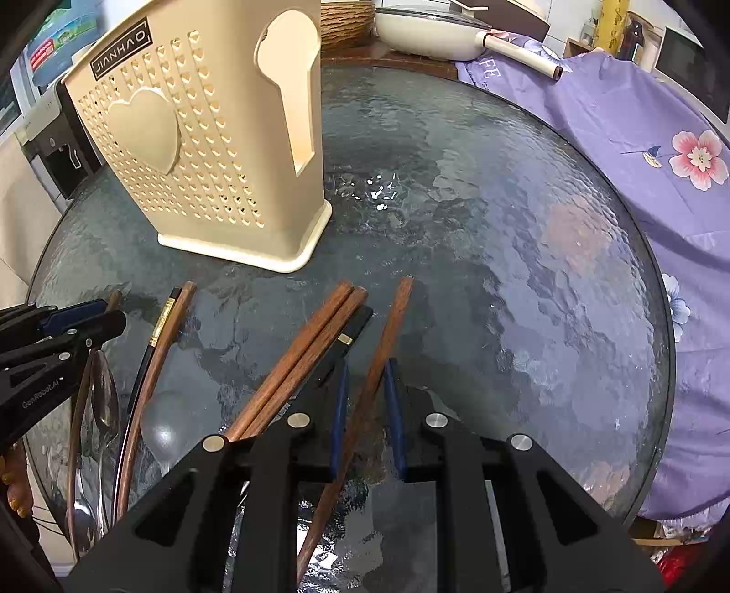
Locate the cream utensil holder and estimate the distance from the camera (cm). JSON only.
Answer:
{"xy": [205, 137], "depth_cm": 8.5}

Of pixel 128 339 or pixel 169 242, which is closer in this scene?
pixel 128 339

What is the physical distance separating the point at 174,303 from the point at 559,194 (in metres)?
0.329

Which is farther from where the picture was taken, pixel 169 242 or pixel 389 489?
pixel 169 242

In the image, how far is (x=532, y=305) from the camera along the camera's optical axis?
0.499 ft

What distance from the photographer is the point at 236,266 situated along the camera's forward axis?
0.165m

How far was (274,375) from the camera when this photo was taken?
0.121m

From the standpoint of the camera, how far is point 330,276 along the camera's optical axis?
0.529 feet

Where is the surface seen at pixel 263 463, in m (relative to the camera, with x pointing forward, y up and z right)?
(0.057, -0.042, -0.025)

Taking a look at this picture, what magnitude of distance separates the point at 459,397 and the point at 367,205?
138 millimetres

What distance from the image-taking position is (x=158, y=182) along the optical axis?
0.115m

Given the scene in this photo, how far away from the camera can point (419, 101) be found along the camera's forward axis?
307 mm

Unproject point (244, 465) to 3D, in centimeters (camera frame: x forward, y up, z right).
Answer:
(6.1, -4.6, -3.3)

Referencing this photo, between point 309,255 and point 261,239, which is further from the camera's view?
point 309,255

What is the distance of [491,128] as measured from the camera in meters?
0.274

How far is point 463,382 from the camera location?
0.428 ft

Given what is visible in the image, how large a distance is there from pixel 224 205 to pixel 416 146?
19.0 centimetres

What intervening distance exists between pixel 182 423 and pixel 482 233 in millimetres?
218
